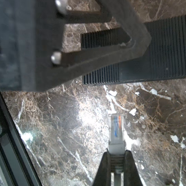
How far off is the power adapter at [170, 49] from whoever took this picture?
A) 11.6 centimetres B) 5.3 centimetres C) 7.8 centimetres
A) 11.6 centimetres

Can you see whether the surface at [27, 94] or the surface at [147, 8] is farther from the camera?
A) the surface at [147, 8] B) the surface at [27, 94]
B) the surface at [27, 94]

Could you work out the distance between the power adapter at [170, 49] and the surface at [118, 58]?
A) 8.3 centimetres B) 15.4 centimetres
A) 8.3 centimetres

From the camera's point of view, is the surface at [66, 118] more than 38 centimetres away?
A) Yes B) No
B) No

